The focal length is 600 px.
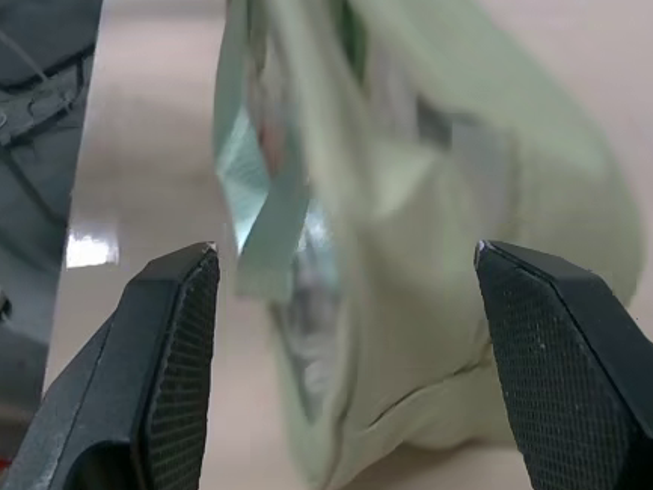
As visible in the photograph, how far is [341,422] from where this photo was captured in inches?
7.09

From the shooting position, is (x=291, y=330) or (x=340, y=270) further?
(x=291, y=330)

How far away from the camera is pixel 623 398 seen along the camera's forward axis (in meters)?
0.07

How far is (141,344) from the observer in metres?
0.07

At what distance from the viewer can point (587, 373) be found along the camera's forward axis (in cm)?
7.0

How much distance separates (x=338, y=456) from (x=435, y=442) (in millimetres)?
42

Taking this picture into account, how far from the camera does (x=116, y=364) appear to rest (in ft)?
0.22

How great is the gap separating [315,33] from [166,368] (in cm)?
13.9

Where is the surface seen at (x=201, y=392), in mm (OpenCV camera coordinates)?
(-17, 20, 83)

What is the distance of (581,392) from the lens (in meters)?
0.07

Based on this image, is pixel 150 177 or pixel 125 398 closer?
pixel 125 398

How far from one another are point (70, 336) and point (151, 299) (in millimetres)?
228

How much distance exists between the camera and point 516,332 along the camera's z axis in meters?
0.09

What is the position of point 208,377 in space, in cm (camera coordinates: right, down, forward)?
(-1.7, 2.0, 8.9)

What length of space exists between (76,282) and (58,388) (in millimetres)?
254

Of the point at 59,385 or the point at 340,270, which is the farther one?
the point at 340,270

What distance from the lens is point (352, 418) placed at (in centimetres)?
17.9

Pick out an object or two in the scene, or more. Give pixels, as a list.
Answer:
- pouch (420,199)
